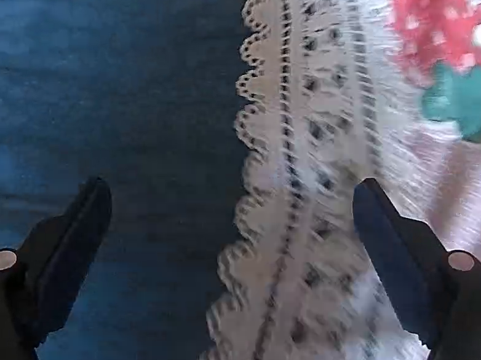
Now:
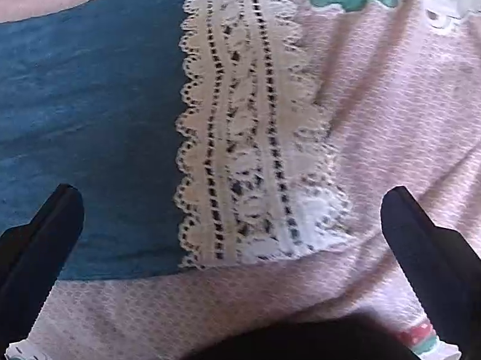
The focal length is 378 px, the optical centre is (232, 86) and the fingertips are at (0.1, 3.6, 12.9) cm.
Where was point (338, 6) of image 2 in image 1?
[455, 124]
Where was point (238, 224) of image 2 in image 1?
out of view
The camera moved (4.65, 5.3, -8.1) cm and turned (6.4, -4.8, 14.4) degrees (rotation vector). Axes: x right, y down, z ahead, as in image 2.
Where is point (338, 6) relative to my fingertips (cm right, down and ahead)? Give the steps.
Match in image 1: (455, 124)
Lens distortion: too large to triangulate
Depth by eye ≈ 21.1 cm
Right of the camera ≈ 6.2 cm
Down from the camera ≈ -4.7 cm
From the fingertips = (right, down, depth) - fingertips = (6.2, -4.7, 21.1) - (0.1, 3.6, 12.9) = (6.1, -8.3, 8.2) cm
Is that point where the fingertips would close? no
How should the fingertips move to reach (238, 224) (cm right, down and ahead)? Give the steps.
Match in image 1: out of view, so can't triangulate
Depth by eye ≈ 14.8 cm
Right of the camera ≈ 0.3 cm
Down from the camera ≈ 5.7 cm
From the fingertips = (right, down, depth) - fingertips = (0.3, 5.7, 14.8) - (0.1, 3.6, 12.9) = (0.2, 2.1, 1.9) cm
Is that point where the fingertips would close? no
